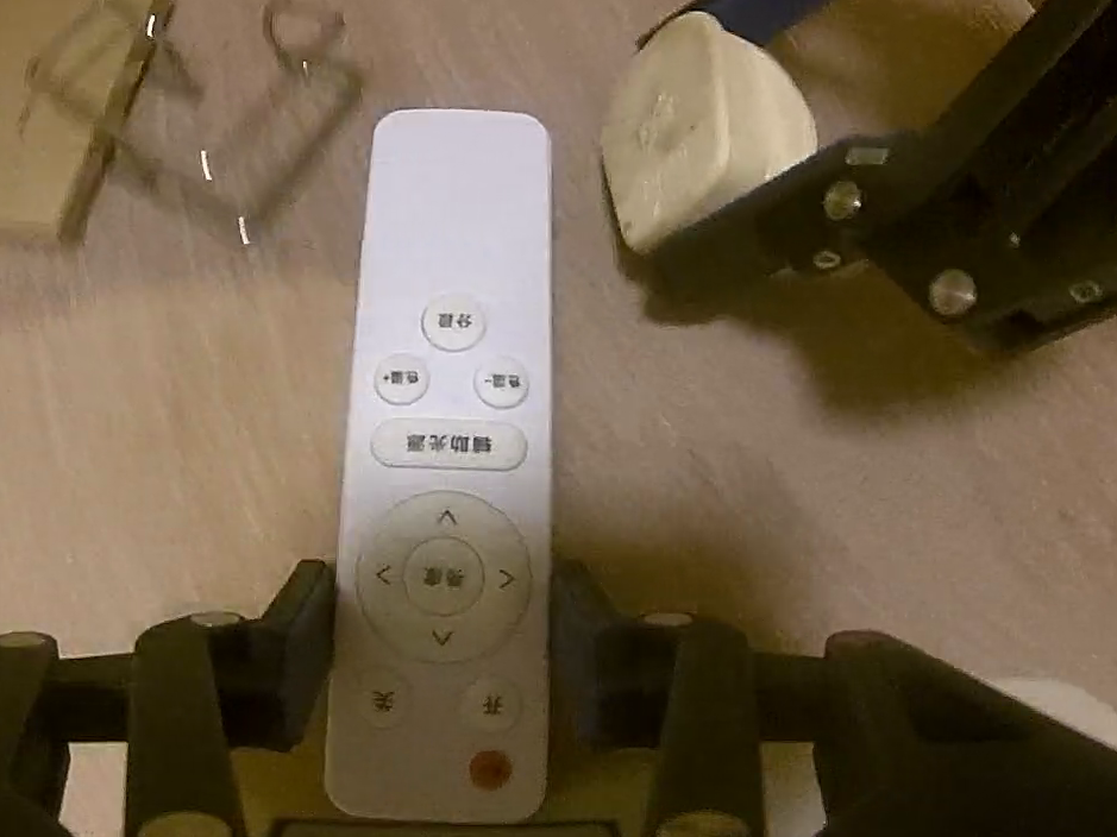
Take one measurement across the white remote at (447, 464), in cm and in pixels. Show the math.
True span ≈ 3.8 cm
Opposite edges: (345, 461), (550, 469)
Span in pixels = √((550 - 345)² + (469 - 461)²) = 205 px
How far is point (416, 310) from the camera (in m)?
0.18
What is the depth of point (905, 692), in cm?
7.4
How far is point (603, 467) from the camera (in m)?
0.18
